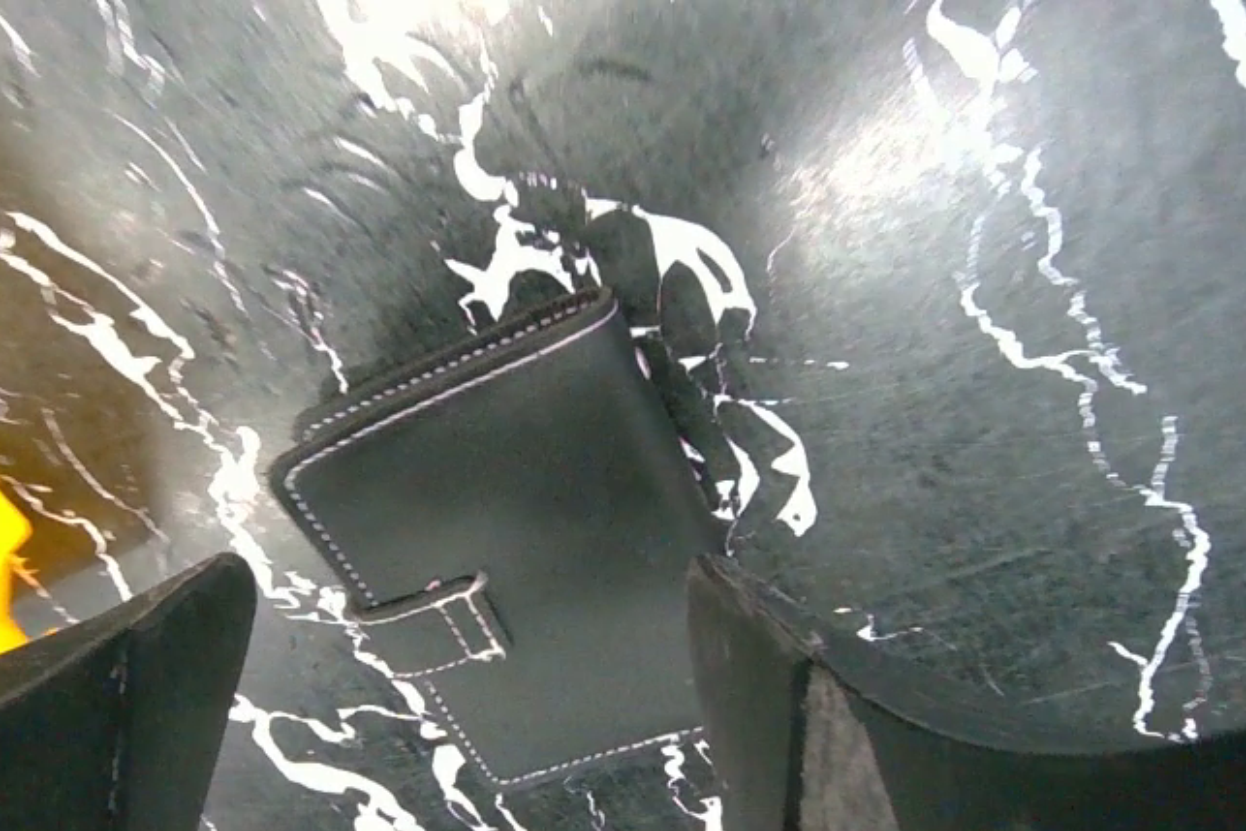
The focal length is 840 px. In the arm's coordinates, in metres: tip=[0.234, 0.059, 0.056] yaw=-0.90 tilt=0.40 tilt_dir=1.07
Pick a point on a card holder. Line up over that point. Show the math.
Card holder: at (485, 489)
Where the gripper would land: (482, 515)
Gap right in the image ≈ 0.001 m
Gap up in the image ≈ 0.006 m
Image right, in the arm's axes = (cos(yaw), sin(yaw)) = (cos(-0.90), sin(-0.90)) = (0.622, -0.783)
Image up, in the arm's axes = (-sin(yaw), cos(yaw)) = (0.783, 0.622)
Move = gap right · image right + gap up · image up = 0.001 · (0.622, -0.783) + 0.006 · (0.783, 0.622) = (0.005, 0.003) m
Goal = tip + move = (0.234, 0.059) + (0.005, 0.003) = (0.239, 0.062) m
Length of the move = √(0.005² + 0.003²) = 0.006 m
Lined up before the move (within 0.02 m)? 0.006 < 0.02, so yes
